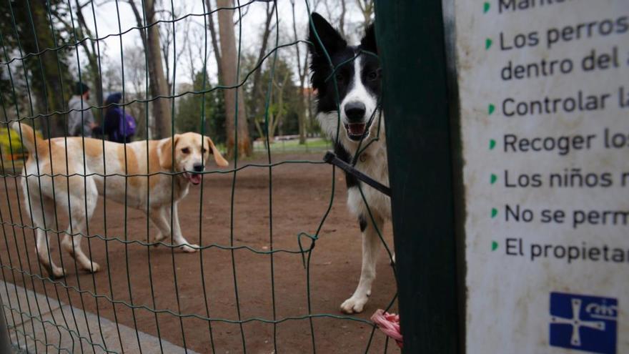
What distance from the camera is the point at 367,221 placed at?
8.75 ft

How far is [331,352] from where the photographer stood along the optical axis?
2104 mm

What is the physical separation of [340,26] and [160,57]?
12.2 meters

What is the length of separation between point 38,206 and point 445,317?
366 cm

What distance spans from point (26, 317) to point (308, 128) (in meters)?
42.1

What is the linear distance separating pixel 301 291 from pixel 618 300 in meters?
2.49

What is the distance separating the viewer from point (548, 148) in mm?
667

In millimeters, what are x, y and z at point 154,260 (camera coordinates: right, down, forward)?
(-1639, 858, 3973)

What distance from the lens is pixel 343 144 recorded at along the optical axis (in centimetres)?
242

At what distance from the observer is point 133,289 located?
317cm

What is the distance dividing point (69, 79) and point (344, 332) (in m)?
16.8

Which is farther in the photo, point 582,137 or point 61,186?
point 61,186

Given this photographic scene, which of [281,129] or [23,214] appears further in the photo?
[281,129]

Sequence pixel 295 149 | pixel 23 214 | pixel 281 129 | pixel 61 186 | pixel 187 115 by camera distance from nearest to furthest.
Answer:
pixel 61 186
pixel 23 214
pixel 295 149
pixel 187 115
pixel 281 129

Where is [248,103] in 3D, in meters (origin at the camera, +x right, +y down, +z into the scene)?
(-4.65, -5.18, 27.25)

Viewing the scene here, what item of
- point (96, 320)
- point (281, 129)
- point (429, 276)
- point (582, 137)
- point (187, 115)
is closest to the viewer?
point (582, 137)

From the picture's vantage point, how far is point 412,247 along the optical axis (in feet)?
2.87

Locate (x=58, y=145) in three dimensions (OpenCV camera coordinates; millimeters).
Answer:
(-2229, -274, 3377)

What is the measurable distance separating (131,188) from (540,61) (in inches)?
162

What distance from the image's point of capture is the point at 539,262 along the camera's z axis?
697mm

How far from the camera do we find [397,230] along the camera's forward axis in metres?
0.90

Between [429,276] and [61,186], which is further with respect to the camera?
[61,186]

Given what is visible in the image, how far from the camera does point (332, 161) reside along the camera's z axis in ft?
3.60
